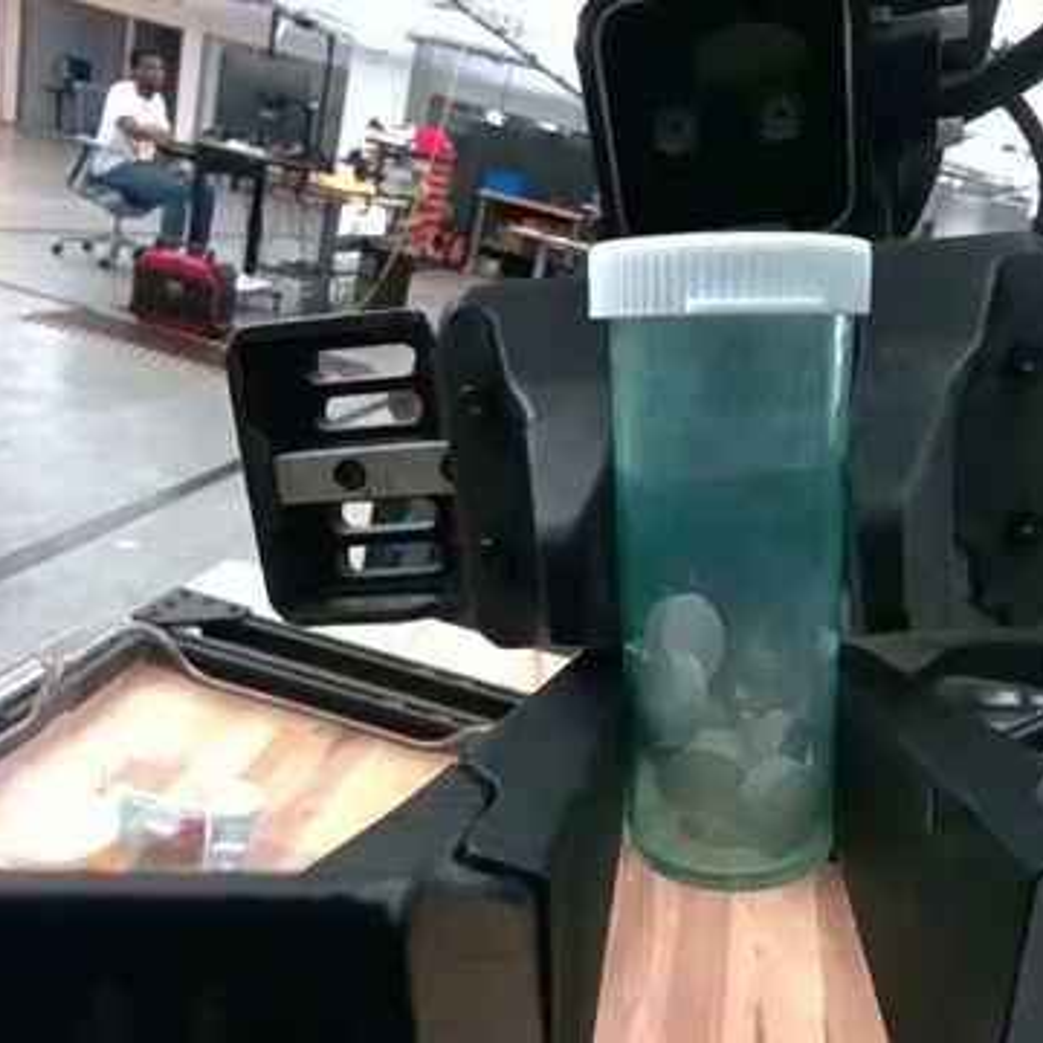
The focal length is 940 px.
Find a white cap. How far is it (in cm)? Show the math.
Position in the image: (711, 273)
Edges: (589, 276), (870, 272)
Apparent span = √((870 - 589)² + (276 - 272)²) = 281 px
Actual span ≈ 2.6 cm
Depth = focal length · actual span / apparent span = 940 · 2.6 / 281 = 8.7 cm
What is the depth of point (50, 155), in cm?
535.5
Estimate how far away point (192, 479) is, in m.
3.278
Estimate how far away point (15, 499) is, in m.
2.806
